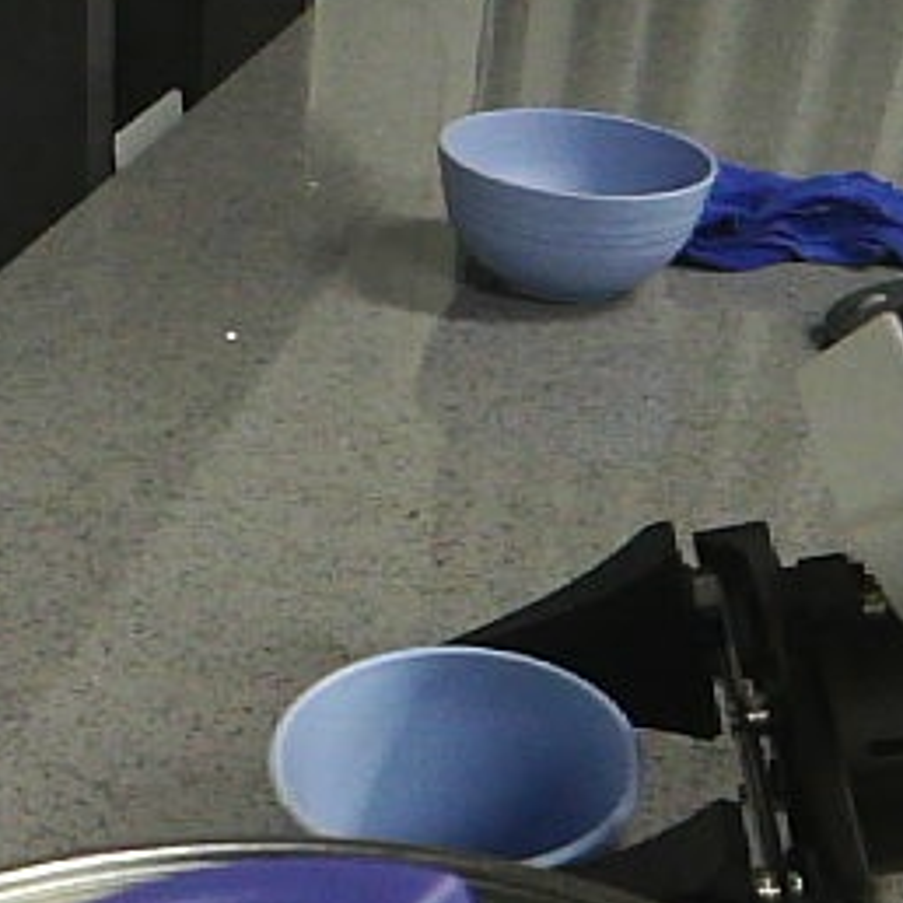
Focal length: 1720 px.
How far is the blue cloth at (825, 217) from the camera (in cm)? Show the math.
True span ≈ 5.1 cm
Opposite edges: (825, 259), (827, 175)
Span in the image = √((827 − 825)² + (259 − 175)²) = 84 px
Depth = focal length × true span ÷ span in the image = 1720 × 5.1 ÷ 84 = 104.4 cm
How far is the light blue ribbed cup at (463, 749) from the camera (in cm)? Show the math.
True span ≈ 8.2 cm
Opposite edges: (277, 725), (638, 773)
Span in the image = √((638 − 277)² + (773 − 725)²) = 364 px
Depth = focal length × true span ÷ span in the image = 1720 × 8.2 ÷ 364 = 38.7 cm
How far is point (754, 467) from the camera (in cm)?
75.5
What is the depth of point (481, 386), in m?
0.804
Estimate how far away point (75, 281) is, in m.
0.869
